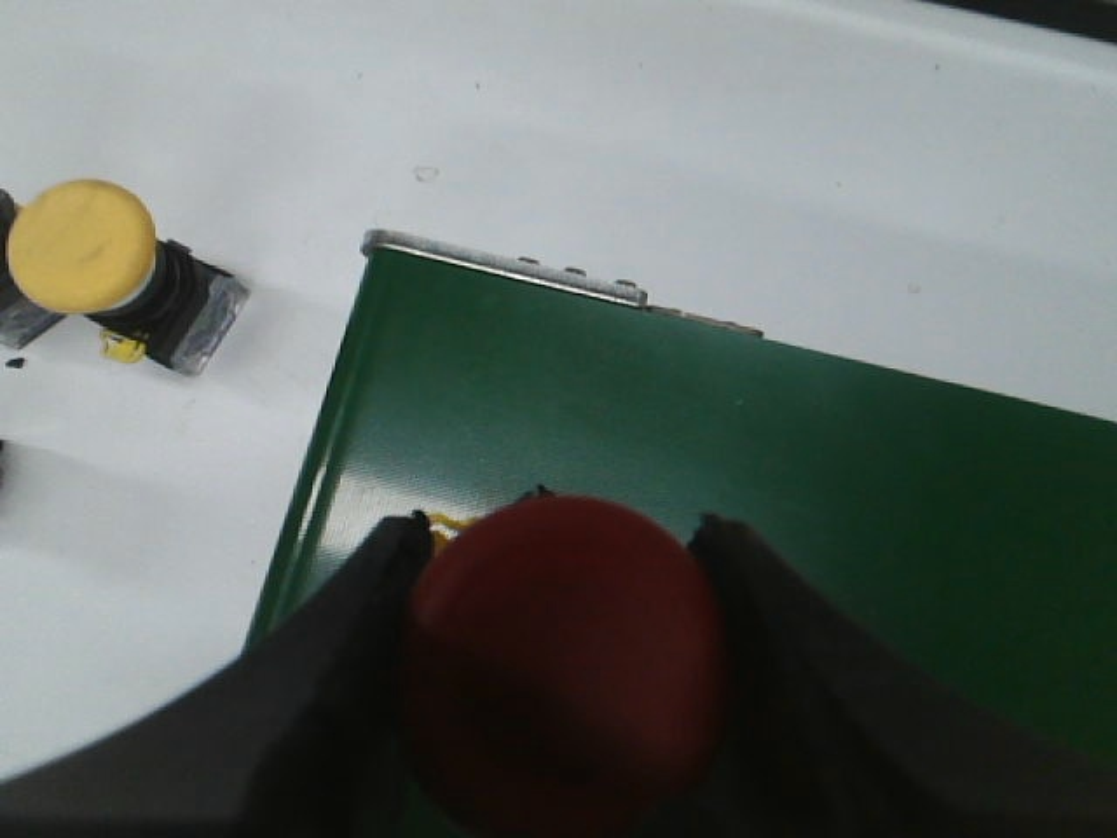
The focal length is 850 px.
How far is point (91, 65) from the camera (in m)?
0.322
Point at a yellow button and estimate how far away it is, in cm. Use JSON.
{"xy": [82, 240], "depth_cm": 23.0}
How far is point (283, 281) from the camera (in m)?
0.305
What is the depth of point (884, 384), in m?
0.229
